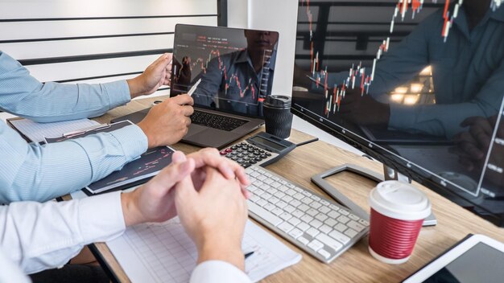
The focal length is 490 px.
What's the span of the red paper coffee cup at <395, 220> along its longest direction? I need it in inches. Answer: 5 inches
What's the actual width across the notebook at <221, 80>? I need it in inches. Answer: 12 inches
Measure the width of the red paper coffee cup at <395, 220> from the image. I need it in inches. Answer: 3 inches
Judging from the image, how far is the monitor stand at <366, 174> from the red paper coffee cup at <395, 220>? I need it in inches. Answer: 11 inches
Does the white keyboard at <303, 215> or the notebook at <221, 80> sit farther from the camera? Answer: the notebook
